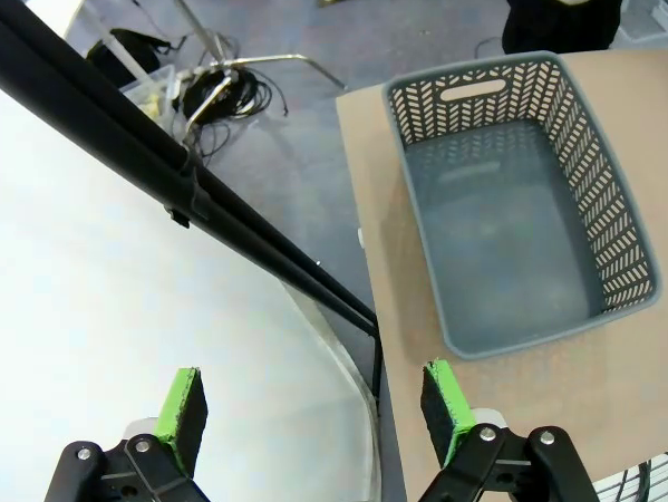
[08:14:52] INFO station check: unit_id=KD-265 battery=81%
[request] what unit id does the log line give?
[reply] kd-265
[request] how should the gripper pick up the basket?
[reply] grip it by the rim or the handle cutout and keep it level while lifting, taking care not to bump the poles nearby.
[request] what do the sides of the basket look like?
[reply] they're perforated with rows of small slanted slots.
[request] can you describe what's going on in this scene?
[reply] two gripper fingers with green edges reach in from the bottom, near a tan tabletop holding a plastic basket. black poles run diagonally across the left beside a big white surface. behind them there's a grey floor with a coil of cables and a metal stand base.
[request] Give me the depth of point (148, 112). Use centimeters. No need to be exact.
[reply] 181 cm
